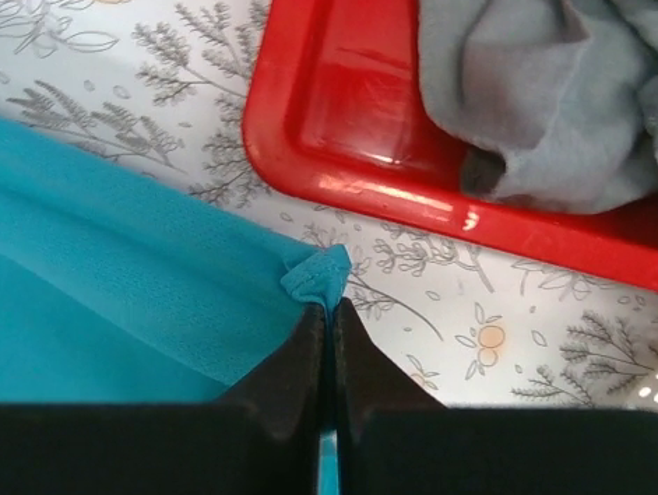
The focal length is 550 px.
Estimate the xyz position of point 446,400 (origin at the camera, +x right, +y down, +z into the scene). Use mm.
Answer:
(56, 73, 261)

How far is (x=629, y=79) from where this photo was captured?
0.226 metres

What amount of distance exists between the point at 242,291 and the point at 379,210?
4.8 cm

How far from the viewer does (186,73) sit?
0.233 m

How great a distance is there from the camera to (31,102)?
227mm

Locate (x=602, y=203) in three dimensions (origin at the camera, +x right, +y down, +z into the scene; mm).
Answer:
(116, -19, 229)

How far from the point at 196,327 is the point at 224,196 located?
8.5 cm

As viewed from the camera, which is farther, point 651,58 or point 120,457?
point 651,58

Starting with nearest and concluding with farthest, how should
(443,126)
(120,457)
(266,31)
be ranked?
(120,457) < (266,31) < (443,126)

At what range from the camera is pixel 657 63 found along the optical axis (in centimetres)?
22.2

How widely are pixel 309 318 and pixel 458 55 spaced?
0.512 feet

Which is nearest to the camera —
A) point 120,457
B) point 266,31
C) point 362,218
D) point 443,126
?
point 120,457

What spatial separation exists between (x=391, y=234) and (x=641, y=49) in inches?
5.11

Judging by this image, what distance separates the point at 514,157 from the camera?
0.166 meters

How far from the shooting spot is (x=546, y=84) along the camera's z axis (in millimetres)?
185

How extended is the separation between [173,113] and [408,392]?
186 millimetres

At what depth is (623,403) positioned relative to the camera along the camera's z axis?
10.63 inches

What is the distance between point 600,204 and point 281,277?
150mm

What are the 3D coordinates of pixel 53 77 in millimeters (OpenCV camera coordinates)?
(-115, -71, 227)

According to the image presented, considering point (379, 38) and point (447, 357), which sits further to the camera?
point (447, 357)

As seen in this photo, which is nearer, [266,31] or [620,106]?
[266,31]

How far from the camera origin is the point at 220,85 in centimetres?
23.5

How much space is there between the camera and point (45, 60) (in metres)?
0.226
